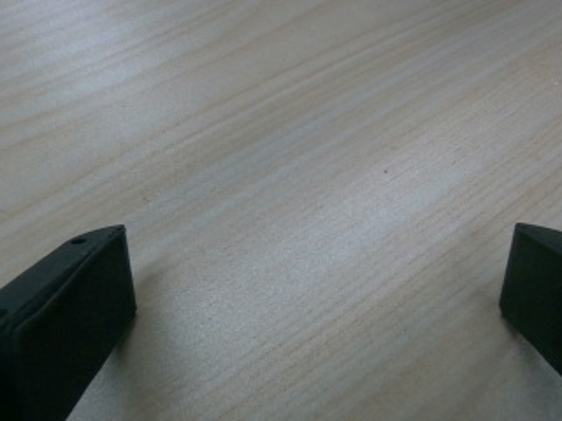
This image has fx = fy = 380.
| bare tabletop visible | yes |
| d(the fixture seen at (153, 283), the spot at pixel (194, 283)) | not in the image |
